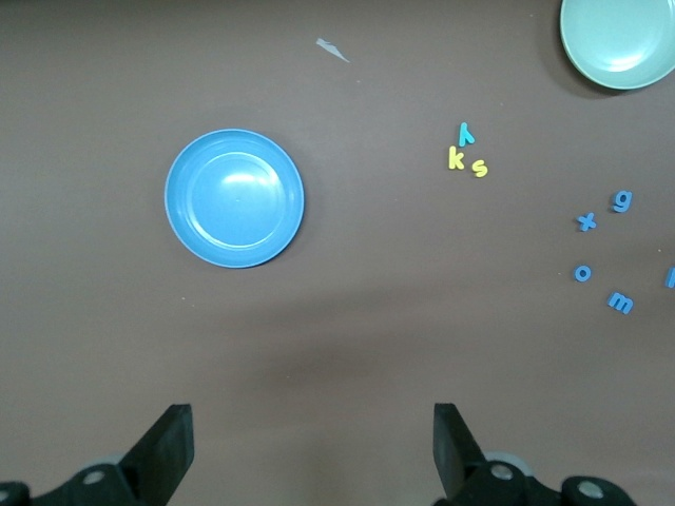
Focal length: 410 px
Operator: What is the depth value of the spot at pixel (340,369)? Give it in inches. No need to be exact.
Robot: 25 inches.
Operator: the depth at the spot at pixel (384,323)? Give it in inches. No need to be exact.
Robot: 25 inches.
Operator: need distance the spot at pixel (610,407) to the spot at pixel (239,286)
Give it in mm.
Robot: 635 millimeters.
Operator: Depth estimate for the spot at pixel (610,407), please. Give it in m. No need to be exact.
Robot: 0.67 meters.
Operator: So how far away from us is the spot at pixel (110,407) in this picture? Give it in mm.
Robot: 641 millimeters.
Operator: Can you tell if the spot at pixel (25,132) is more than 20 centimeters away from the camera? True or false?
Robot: True.
